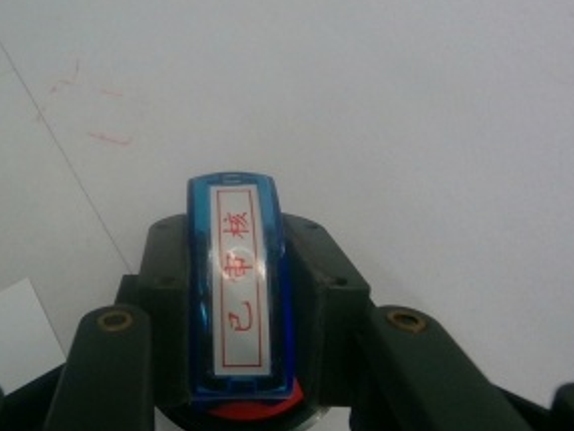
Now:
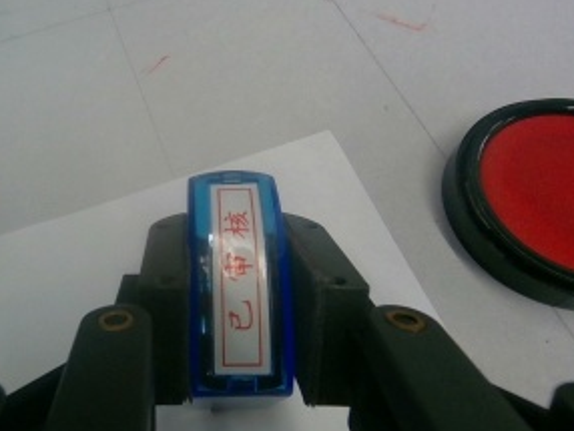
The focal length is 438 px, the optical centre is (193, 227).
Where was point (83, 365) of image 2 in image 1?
on the gripper
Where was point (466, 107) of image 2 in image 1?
hidden
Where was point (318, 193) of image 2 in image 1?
[13, 354]
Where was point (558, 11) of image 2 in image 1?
[256, 105]
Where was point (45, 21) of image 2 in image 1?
out of view
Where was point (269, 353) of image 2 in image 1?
moved
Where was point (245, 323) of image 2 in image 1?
moved
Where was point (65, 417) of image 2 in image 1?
on the gripper
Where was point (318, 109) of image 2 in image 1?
[20, 252]
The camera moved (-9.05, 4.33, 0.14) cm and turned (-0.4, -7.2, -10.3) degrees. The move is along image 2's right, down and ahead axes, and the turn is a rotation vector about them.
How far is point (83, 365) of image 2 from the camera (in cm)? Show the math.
Match in image 1: it moves with the camera, so can't triangulate
Estimated depth ≈ 5.9 cm
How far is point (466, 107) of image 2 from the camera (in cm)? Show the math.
Match in image 1: hidden, so can't triangulate
Estimated depth ≈ 16.1 cm
